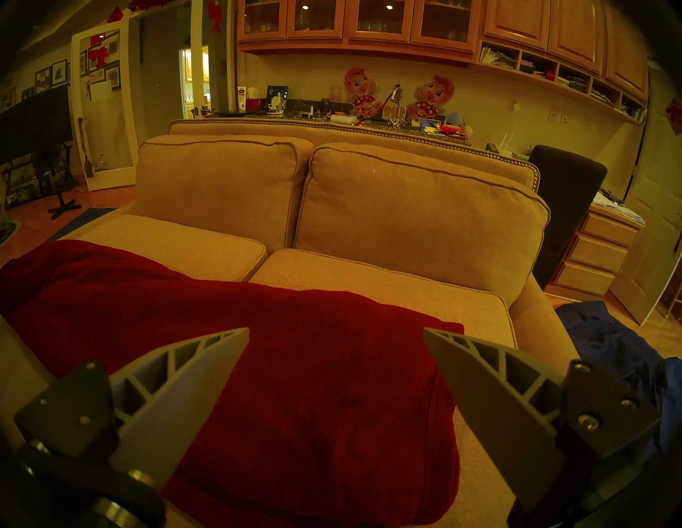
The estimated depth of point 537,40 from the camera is 1171 millimeters.
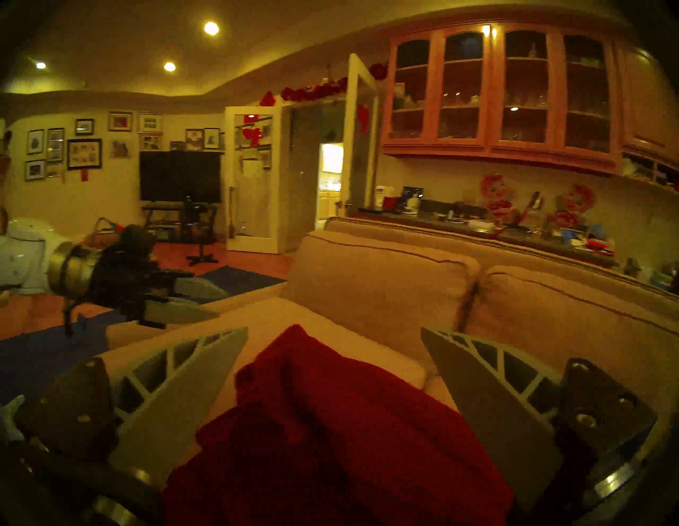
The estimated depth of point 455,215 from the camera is 2105 millimeters.
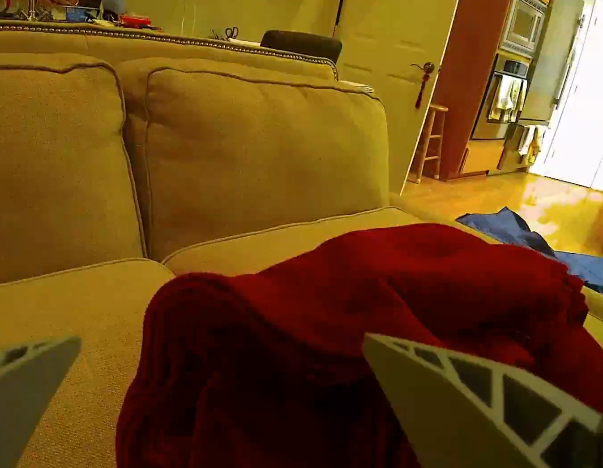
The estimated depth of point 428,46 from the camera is 2732 millimeters.
